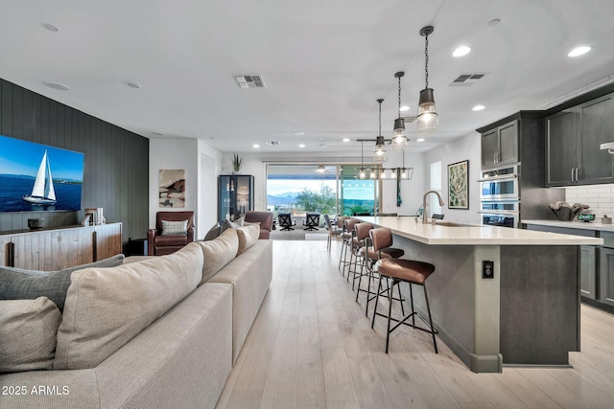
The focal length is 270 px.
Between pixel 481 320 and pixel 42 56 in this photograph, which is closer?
pixel 481 320

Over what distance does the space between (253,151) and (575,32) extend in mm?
7476

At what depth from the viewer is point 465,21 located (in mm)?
2309

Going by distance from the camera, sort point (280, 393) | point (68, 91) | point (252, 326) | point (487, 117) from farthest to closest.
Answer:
point (487, 117)
point (68, 91)
point (252, 326)
point (280, 393)

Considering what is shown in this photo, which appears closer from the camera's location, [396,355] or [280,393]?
[280,393]

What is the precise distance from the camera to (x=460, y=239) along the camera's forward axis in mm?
1797

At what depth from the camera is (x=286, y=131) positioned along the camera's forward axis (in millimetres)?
6012

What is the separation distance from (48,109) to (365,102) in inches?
190

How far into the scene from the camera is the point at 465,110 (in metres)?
4.61

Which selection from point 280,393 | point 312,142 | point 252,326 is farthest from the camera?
point 312,142

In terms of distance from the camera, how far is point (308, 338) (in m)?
2.26

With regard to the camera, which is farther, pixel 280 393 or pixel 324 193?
pixel 324 193

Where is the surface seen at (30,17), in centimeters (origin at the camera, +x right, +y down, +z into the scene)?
(-234, -158, 227)

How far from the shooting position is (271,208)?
12594mm

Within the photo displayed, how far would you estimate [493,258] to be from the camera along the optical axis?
6.21 feet

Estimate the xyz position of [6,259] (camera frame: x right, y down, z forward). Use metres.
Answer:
(-3.33, 0.61, 2.98)

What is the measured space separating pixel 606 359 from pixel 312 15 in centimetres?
350

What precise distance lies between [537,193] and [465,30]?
307 centimetres

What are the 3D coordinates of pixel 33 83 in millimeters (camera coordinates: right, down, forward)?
(-3629, -1602, 3559)

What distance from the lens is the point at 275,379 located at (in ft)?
5.69

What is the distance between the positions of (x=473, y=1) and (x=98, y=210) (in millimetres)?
5718

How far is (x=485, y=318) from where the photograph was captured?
1.87 meters

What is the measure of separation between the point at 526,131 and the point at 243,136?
18.0 feet
